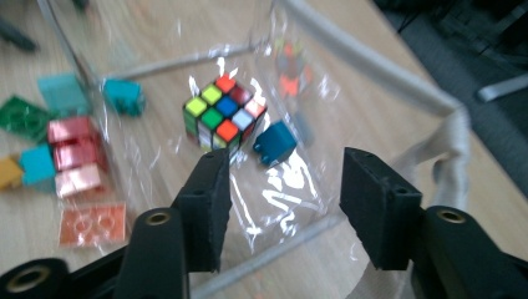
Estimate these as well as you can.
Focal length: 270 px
Input: Find the depth of the blue brick at x=273, y=142. A rough figure will do.
Output: 28 cm.
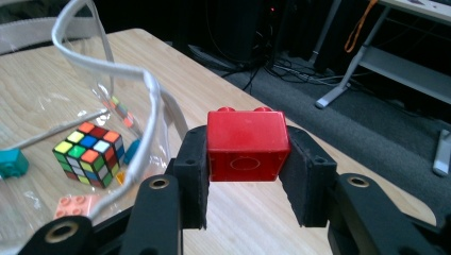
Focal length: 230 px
Input: Find the depth of the colour cube at x=89, y=153. A rough figure will do.
Output: 28 cm.
